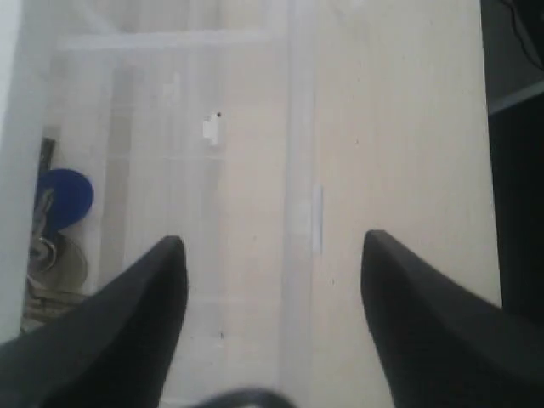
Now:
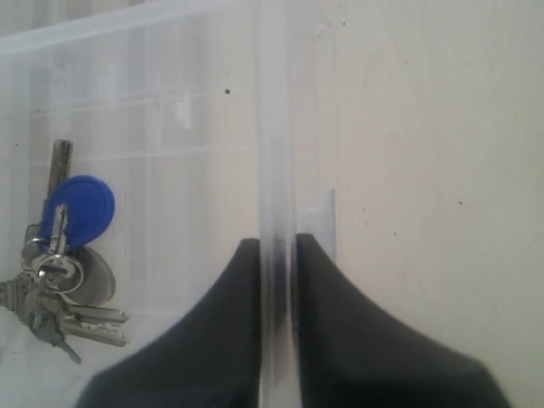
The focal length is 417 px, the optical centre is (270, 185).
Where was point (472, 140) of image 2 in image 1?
[406, 219]
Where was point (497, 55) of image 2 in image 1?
[430, 154]
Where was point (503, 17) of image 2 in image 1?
[437, 126]
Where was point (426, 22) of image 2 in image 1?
[379, 118]
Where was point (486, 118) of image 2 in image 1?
[418, 203]
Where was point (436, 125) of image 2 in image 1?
[379, 202]
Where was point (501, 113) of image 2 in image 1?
[430, 200]
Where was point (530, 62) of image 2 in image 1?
[455, 164]
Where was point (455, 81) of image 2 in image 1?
[397, 168]
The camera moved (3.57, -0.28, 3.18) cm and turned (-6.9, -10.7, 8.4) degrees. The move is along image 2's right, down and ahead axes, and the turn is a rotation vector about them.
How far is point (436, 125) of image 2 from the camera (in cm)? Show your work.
In image 1: (379, 202)
Lens distortion: small
With the camera's turn undone = (379, 202) rotated by (6.9, 10.7, -8.4) degrees = (466, 128)
Parallax in x = 466 − 436 = 30 px
Pixels from centre = 466 − 270 = 196 px
Depth = (focal length × move right − pixels from centre × move ahead) / parallax = (417 × 3.57 − 196 × 3.18) / 30 = (1488.69 − 623.28) / 30 = 865.41 / 30 = 28.8 cm
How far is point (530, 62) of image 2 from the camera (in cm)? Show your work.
In image 1: (455, 164)
Lens distortion: small
With the camera's turn undone = (455, 164) rotated by (6.9, 10.7, -8.4) degrees = (553, 71)
Parallax in x = 553 − 530 = 23 px
Pixels from centre = 553 − 270 = 283 px
Depth = (focal length × move right − pixels from centre × move ahead) / parallax = (417 × 3.57 − 283 × 3.18) / 23 = (1488.69 − 899.94) / 23 = 588.75 / 23 = 25.6 cm
